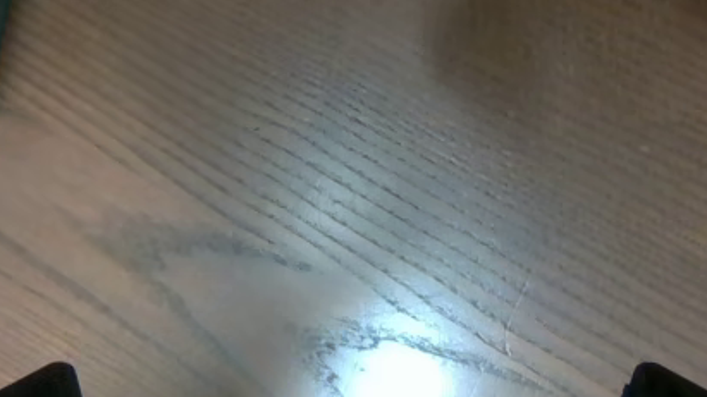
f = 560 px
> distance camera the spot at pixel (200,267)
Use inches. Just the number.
9.8
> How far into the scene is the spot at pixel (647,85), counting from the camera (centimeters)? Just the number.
18.4
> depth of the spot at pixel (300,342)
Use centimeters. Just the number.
24.8
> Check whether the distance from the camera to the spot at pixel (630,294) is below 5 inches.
no
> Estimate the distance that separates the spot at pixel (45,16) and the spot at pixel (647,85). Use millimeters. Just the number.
235
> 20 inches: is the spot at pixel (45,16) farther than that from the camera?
no
